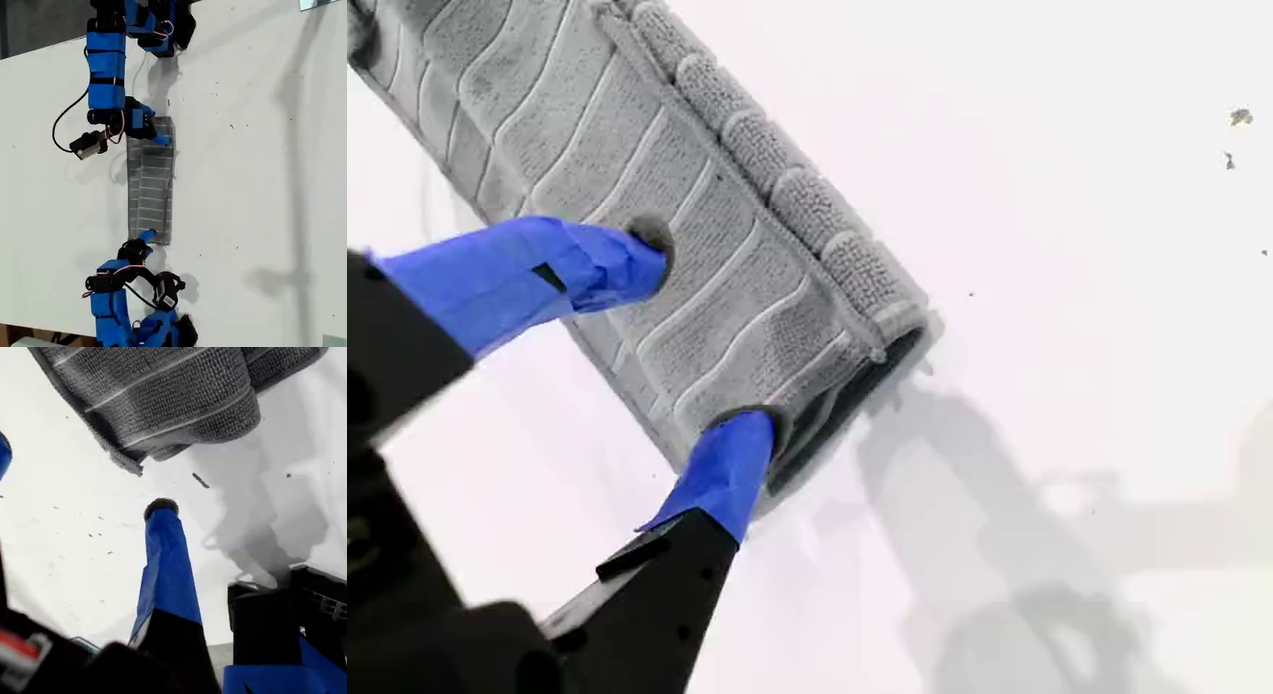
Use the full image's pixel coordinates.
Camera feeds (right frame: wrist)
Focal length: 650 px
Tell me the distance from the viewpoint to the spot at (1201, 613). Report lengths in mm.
148 millimetres from the camera.
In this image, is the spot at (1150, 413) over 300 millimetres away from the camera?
No.
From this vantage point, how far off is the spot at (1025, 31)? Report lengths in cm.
Maybe 15.0 centimetres.
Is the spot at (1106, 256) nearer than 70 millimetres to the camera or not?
No.
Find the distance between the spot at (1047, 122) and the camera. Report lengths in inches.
5.9 inches, roughly.
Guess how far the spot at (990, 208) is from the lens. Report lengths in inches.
Around 6.3 inches.
